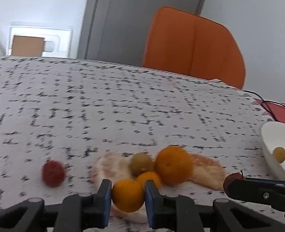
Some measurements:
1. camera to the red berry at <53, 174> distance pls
0.192 metres from the camera.
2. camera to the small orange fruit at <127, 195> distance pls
0.125 metres from the camera.
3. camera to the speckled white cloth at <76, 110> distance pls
0.309 metres from the camera.
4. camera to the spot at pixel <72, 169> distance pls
0.221 metres from the camera.
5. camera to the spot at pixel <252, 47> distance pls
1.188 metres from the camera.
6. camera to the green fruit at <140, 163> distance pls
0.229 metres from the camera.
